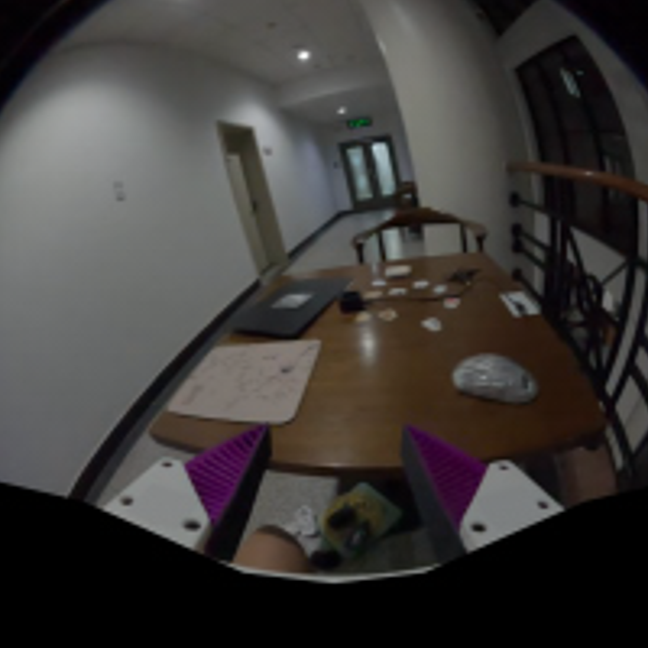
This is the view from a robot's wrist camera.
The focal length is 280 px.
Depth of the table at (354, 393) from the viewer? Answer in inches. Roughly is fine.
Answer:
It's about 16in away.
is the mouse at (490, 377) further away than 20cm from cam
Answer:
yes
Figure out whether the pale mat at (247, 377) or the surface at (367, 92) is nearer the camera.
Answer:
The pale mat at (247, 377) is the nearer one.
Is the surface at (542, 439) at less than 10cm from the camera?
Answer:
no
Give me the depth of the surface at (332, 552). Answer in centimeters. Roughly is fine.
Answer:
Its depth is about 77cm.
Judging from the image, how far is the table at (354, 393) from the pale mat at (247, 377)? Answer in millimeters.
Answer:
Roughly 204mm in a straight line.
